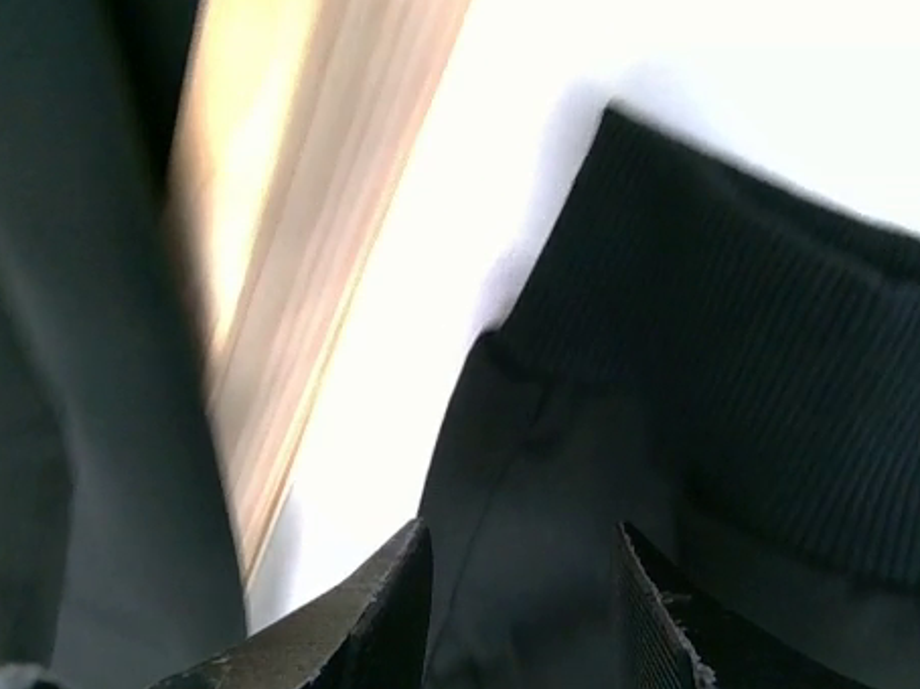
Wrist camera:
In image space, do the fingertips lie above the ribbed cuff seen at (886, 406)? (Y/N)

N

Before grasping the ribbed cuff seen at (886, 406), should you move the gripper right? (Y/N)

Y

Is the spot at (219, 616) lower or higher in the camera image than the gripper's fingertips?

lower

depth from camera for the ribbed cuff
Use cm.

approximately 13.3 centimetres

